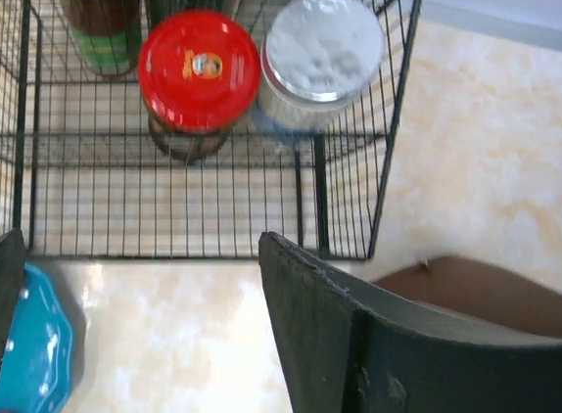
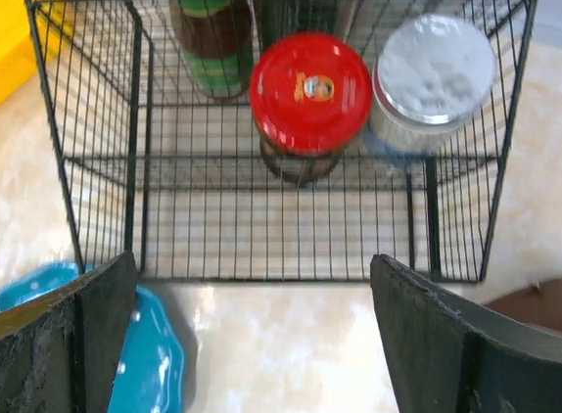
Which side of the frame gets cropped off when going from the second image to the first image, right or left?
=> left
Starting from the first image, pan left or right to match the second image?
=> left
